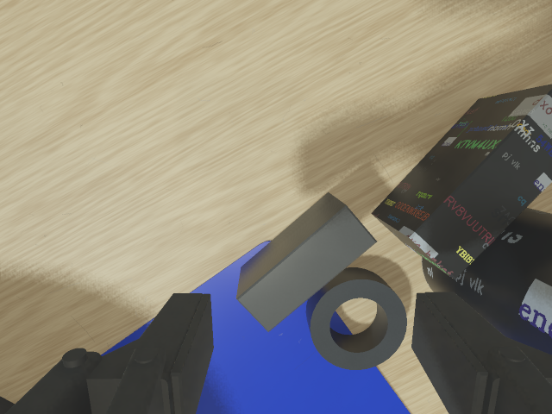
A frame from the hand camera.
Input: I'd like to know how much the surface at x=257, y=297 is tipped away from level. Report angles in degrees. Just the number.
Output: 0
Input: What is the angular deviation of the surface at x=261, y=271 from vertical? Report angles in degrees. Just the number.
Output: 1
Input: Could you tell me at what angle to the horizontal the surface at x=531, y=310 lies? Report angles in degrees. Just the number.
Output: 90
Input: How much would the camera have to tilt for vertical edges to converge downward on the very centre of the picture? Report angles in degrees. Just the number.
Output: 10
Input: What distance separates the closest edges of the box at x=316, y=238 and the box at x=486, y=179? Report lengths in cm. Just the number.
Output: 1.1
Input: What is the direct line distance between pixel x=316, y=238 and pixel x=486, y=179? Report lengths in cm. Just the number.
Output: 7.4
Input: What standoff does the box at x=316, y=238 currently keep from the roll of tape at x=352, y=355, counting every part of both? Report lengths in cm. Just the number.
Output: 1.4
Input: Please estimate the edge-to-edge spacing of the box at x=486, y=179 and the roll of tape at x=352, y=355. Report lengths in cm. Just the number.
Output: 2.3
